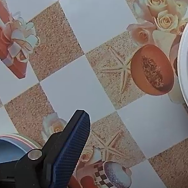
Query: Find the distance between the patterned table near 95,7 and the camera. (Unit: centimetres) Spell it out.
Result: nineteen centimetres
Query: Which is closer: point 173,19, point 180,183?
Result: point 173,19
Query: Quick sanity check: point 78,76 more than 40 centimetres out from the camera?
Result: no
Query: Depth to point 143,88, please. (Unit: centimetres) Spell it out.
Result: nineteen centimetres
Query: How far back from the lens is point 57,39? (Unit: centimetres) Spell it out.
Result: twenty centimetres
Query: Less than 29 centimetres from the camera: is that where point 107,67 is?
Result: yes
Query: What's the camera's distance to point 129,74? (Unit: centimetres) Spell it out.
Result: nineteen centimetres
